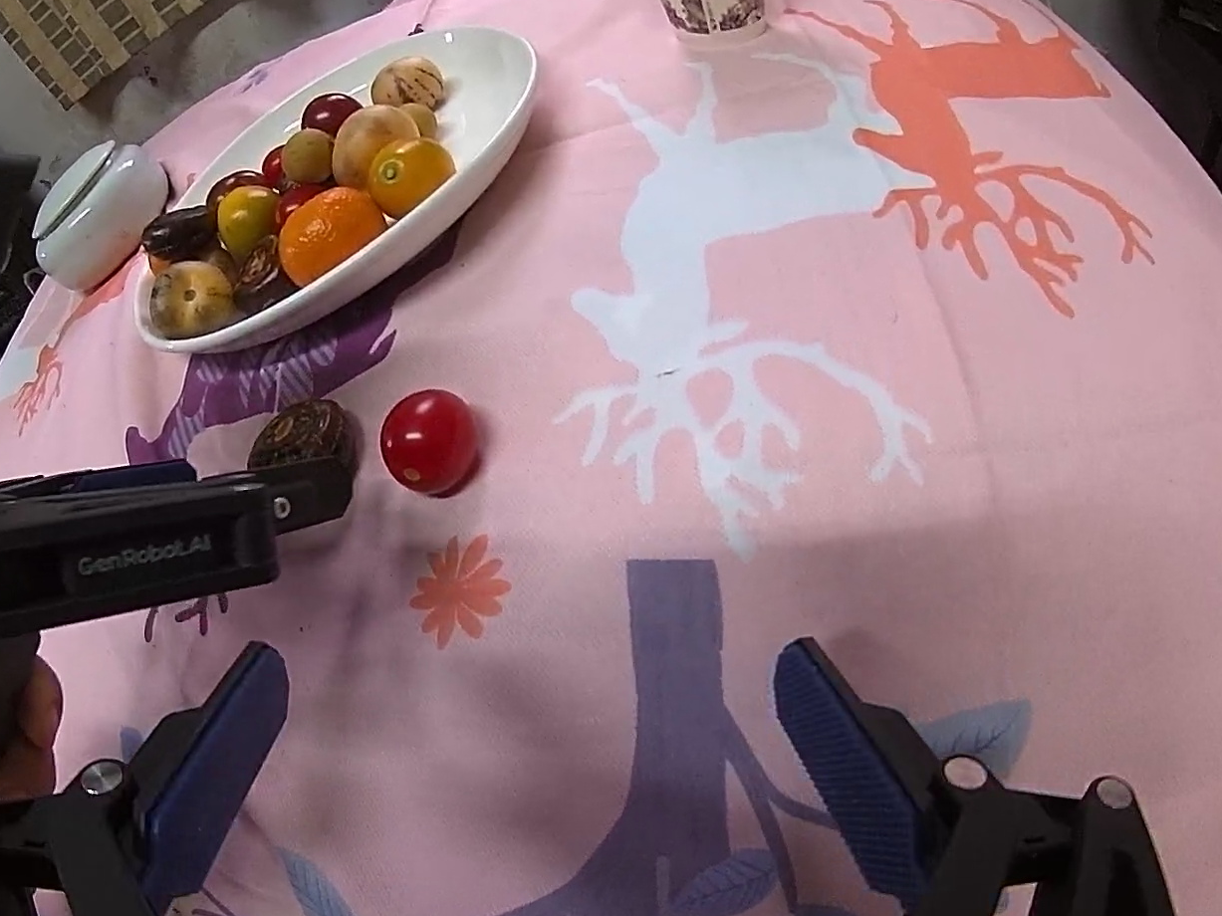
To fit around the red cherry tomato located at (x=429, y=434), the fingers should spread 3.0 cm.
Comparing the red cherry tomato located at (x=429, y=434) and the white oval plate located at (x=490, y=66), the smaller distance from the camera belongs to the red cherry tomato.
